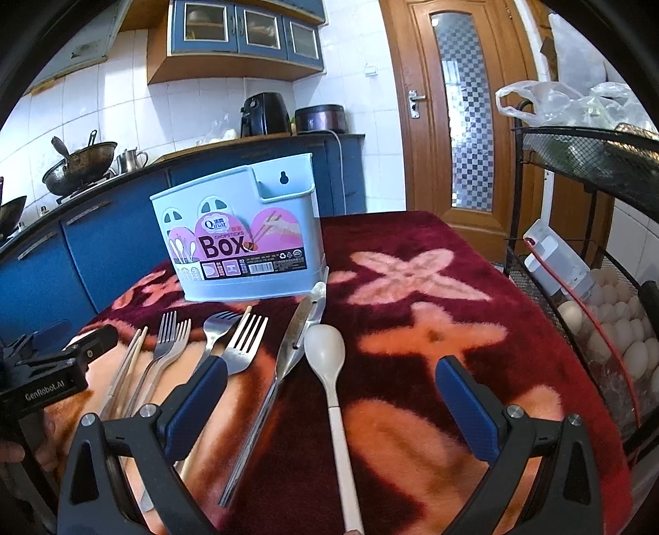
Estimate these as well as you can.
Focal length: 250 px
the spot at column 226, row 237 further than 13cm from cam
Reply YES or NO.
YES

distance camera the spot at column 445, row 90
Report lengths in centimeters. Use a full sentence.
The spot at column 445, row 90 lies at roughly 97.4cm from the camera.

the camera and the spot at column 264, row 391 more than 30cm apart? Reply YES or NO.
NO

Judging by depth only, is the spot at column 204, row 117 nearer to the viewer than the spot at column 250, row 202? Reply YES or NO.
NO

Let me know the depth of the spot at column 401, row 141. Report lengths in centimeters. Use a full sentence.
The camera sees the spot at column 401, row 141 at a depth of 131.4cm.

The spot at column 316, row 296 is less than 10cm from camera, true? Reply YES or NO.
NO

